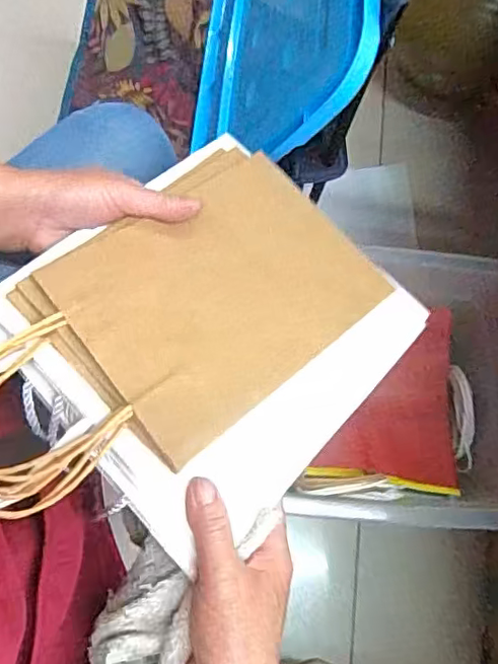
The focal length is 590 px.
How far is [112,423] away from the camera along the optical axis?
0.335 metres

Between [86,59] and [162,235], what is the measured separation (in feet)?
1.476

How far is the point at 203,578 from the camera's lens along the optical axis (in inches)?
13.18

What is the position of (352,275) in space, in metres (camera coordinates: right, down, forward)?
(0.072, -0.044, 0.429)

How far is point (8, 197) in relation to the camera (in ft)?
1.198

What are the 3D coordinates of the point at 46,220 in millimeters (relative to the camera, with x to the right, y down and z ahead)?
(-138, -77, 380)

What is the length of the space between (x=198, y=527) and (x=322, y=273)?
0.624 ft

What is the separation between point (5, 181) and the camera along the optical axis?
36.2 cm

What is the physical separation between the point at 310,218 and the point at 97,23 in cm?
48.2

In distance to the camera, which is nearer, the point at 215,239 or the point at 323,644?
the point at 215,239

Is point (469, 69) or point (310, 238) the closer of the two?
point (310, 238)

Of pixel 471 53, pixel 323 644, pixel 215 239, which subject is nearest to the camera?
pixel 215 239

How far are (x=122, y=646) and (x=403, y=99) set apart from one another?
1.010 meters

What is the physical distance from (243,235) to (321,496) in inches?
14.62

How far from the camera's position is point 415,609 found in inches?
32.96

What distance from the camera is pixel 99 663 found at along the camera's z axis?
0.334 m

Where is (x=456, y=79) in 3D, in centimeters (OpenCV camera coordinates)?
(34.7, -43.5, 99.9)

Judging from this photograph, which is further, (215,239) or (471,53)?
(471,53)

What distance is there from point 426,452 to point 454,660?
0.251 meters

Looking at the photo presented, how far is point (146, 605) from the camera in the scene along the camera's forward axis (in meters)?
0.348

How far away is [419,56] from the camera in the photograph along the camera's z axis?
100.1 cm

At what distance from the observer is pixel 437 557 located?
84.2 cm

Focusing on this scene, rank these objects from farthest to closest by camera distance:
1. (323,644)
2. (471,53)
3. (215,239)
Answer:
(471,53) → (323,644) → (215,239)
